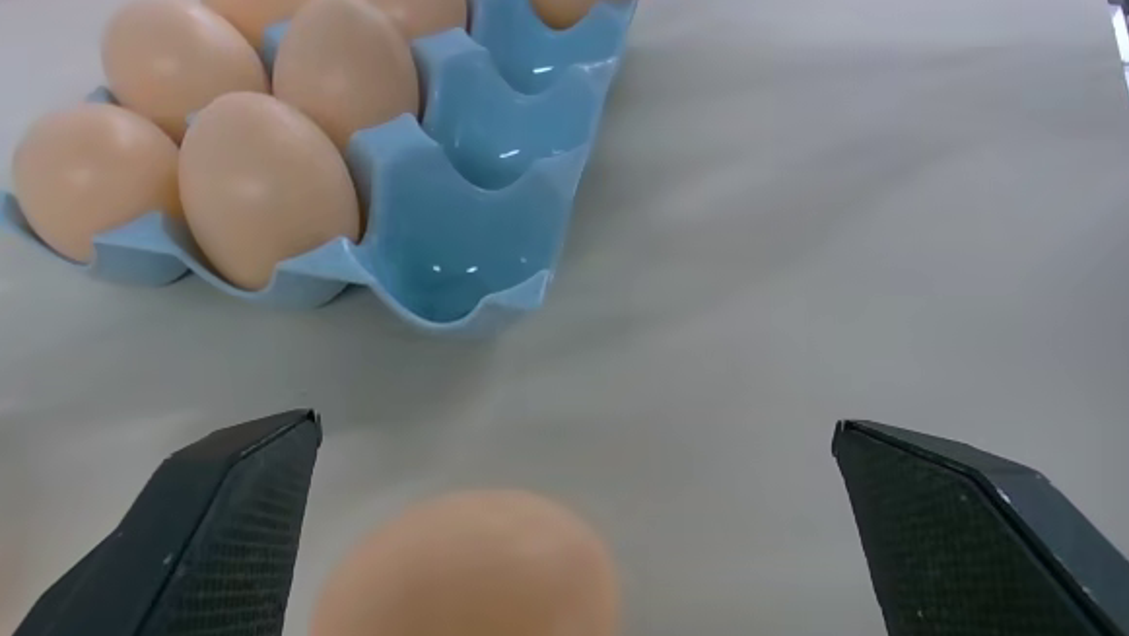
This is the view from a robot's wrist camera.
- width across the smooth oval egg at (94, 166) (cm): 3.8
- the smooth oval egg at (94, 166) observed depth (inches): 6.9
